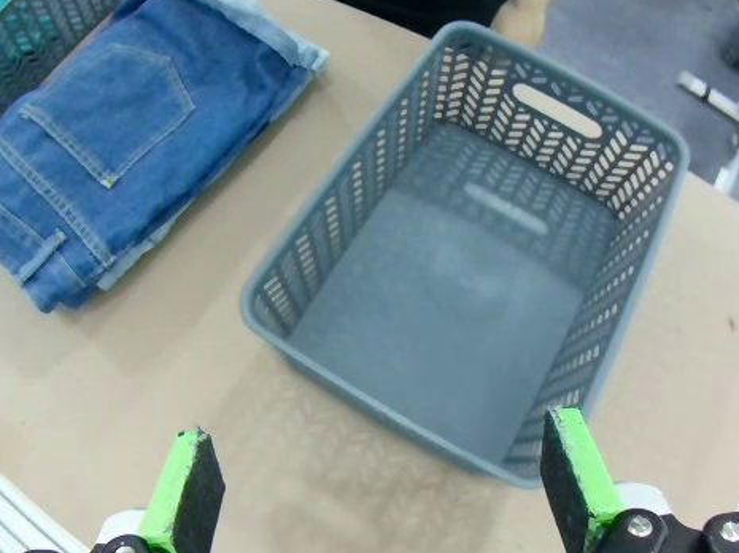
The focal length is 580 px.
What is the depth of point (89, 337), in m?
0.450
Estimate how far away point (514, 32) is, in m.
0.745
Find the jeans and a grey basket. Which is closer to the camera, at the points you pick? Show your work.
Jeans: at (100, 154), depth ≈ 43.8 cm
Grey basket: at (455, 285), depth ≈ 49.1 cm
Comparison: 43.8 < 49.1
Closer to the camera: jeans
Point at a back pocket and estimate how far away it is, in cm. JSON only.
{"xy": [118, 99], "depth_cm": 46.3}
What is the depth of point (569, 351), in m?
0.448
